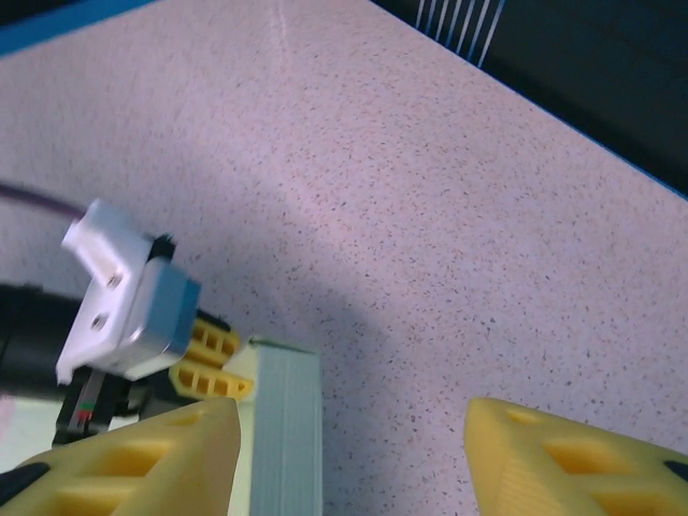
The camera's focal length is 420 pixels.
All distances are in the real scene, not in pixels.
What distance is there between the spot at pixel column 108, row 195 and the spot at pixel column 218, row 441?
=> That's roughly 39.1cm.
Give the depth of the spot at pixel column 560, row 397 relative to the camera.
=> I'd say 31.5cm.
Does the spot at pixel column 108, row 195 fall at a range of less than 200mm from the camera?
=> no
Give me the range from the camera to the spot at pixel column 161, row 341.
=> 16.9cm, roughly.
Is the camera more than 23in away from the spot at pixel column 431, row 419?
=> no
